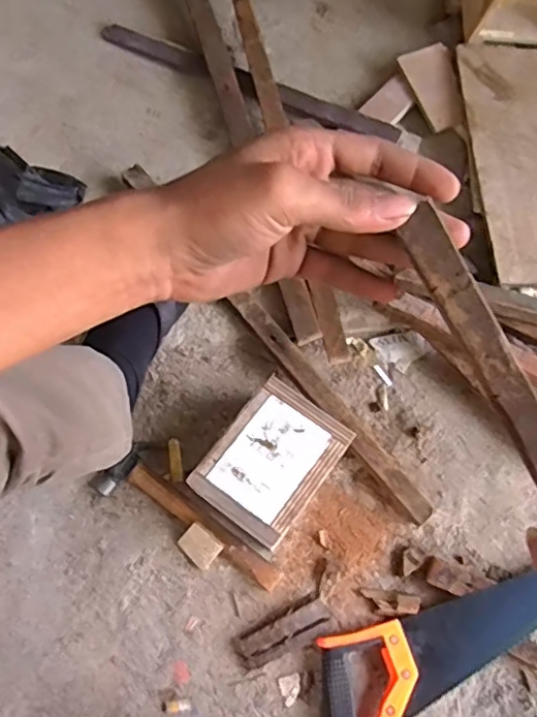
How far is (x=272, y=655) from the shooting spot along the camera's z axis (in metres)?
0.69

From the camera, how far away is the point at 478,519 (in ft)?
2.46

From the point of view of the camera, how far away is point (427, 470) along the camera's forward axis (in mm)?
772

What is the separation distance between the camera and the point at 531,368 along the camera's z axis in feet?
2.53

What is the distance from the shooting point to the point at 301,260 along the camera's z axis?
324mm

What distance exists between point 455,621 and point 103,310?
0.61 meters

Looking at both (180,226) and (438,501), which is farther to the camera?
(438,501)

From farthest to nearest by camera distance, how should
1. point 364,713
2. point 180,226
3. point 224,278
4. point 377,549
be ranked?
point 377,549 > point 364,713 > point 224,278 > point 180,226

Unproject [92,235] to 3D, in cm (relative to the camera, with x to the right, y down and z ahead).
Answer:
(-7.7, -5.4, 26.9)

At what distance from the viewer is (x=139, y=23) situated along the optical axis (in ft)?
3.22

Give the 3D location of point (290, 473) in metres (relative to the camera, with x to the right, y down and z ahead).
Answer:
(0.025, 0.130, 0.670)

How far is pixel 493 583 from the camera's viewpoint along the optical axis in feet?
2.36

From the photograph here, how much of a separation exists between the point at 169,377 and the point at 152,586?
26.3cm

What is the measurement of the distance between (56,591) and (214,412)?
11.43 inches

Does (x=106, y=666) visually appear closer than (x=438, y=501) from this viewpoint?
Yes

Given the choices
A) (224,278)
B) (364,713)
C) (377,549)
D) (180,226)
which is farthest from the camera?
(377,549)

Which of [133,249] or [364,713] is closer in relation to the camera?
[133,249]

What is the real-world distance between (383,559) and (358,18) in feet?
2.73

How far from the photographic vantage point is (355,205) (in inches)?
10.64

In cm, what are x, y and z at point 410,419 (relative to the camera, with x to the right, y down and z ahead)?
(18.8, 8.2, 79.5)

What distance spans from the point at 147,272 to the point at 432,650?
23.97 inches

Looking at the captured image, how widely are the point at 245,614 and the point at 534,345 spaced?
513 mm

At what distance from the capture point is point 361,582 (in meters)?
0.73
